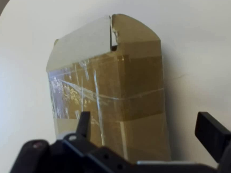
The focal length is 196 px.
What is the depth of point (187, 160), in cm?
20.0
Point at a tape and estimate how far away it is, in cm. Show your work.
Location: (93, 80)
Edge pixels: (103, 55), (112, 121)
Size in pixels = √((112 - 103)² + (121 - 55)²) = 67 px
Physical size ≈ 5.9 cm
Distance from the camera = focal length · physical size / size in pixels = 196 · 5.9 / 67 = 17.3 cm
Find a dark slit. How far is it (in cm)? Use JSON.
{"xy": [114, 48], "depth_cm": 17.1}
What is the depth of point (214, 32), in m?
0.175
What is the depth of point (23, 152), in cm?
10.1
